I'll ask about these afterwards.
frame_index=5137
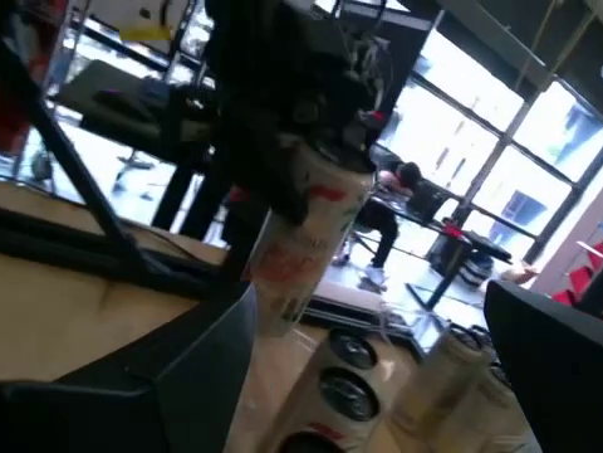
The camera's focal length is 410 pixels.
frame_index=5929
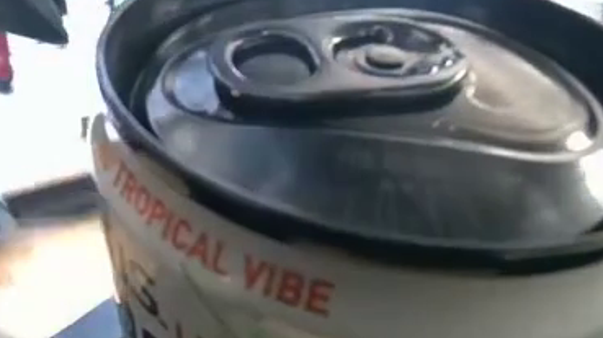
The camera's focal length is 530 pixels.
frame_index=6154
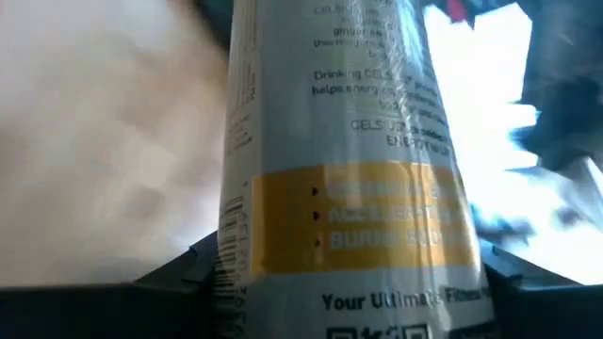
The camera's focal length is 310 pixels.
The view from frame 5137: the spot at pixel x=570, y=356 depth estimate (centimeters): 6.9
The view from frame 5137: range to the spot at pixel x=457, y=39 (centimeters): 347.6
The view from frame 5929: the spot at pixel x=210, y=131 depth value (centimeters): 6.3
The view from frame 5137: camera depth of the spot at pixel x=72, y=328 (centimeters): 46.2
